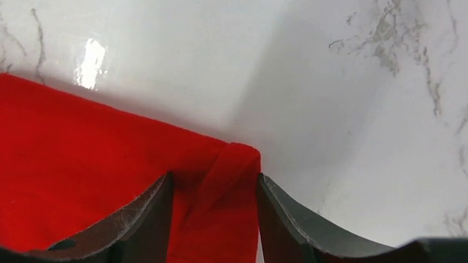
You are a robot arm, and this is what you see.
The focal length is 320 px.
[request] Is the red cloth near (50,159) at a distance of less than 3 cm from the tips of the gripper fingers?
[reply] No.
